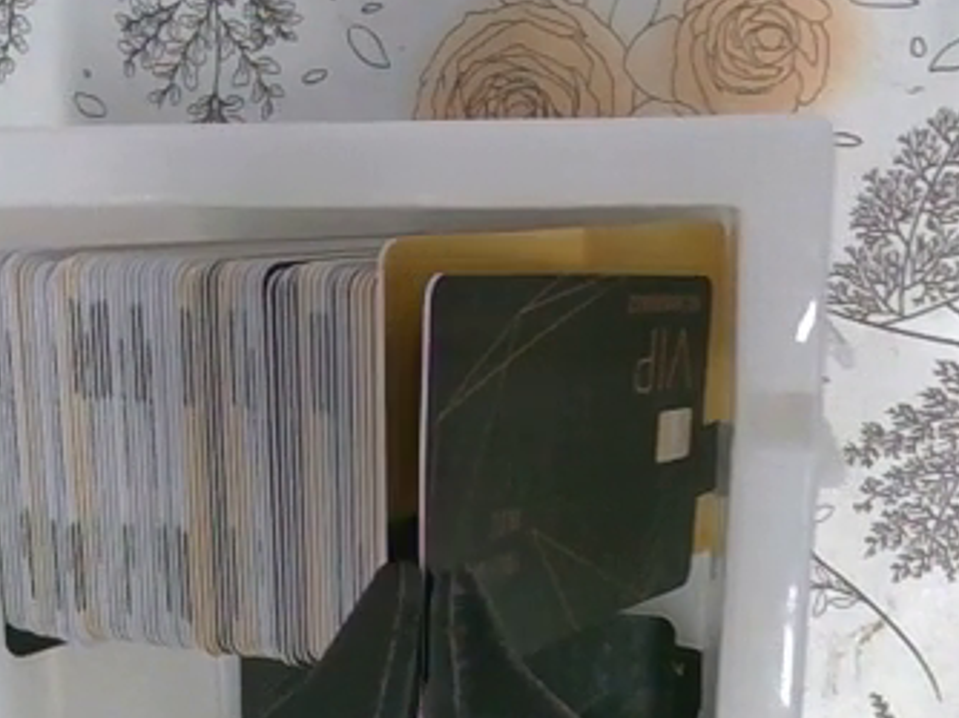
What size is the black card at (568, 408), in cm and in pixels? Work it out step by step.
Physical size ≈ 4.1 cm
Edges: (568, 277), (568, 633)
Size in pixels = 633 - 277 = 356 px
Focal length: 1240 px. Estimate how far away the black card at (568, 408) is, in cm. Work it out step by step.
Depth = focal length · physical size / size in pixels = 1240 · 4.1 / 356 = 14.3 cm
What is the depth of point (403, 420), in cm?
14.2
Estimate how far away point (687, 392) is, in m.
0.146
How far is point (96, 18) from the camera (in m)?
0.234
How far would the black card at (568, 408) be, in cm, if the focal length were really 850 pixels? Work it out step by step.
Depth = focal length · physical size / size in pixels = 850 · 4.1 / 356 = 9.8 cm
